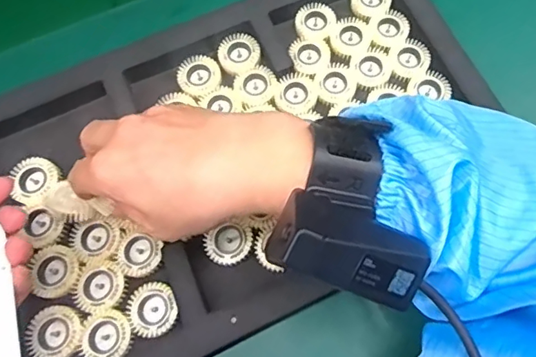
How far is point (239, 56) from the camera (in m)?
0.377
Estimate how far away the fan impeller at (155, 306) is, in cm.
31.5
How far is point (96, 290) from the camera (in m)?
0.319
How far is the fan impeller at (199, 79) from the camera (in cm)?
37.8
